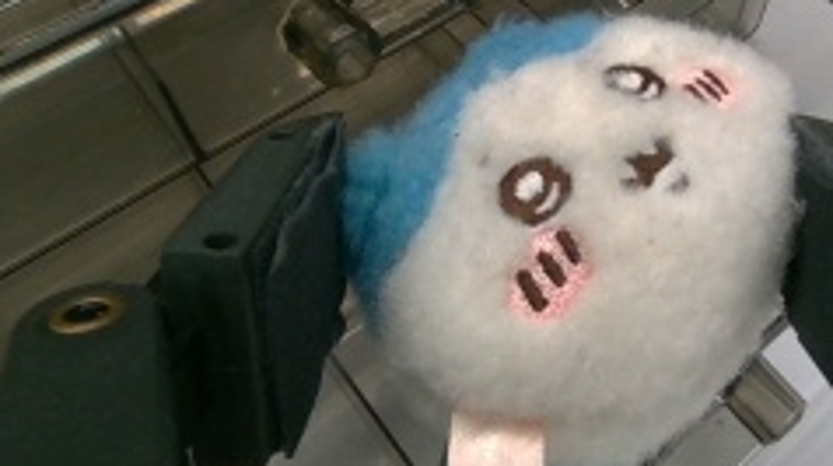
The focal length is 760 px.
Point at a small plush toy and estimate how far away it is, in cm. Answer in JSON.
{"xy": [568, 201], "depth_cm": 7.5}
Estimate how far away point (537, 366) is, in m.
0.072
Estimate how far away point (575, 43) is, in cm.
9.1
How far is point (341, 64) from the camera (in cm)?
11.0
